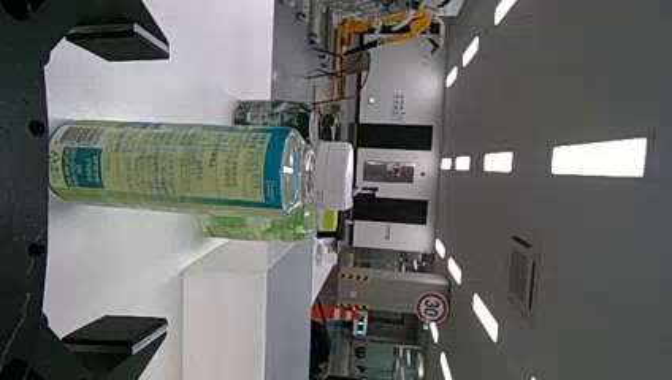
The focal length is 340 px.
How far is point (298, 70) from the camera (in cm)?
405.8
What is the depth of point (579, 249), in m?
2.952
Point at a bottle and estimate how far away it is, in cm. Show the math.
Location: (203, 170)
Endpoints: (199, 212), (203, 125)
Size in the image = √((203 - 199)² + (212 - 125)²) = 87 px
Actual size ≈ 5.0 cm
Distance from the camera = focal length × actual size / size in the image = 340 × 5.0 / 87 = 19.5 cm
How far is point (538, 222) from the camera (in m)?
3.794
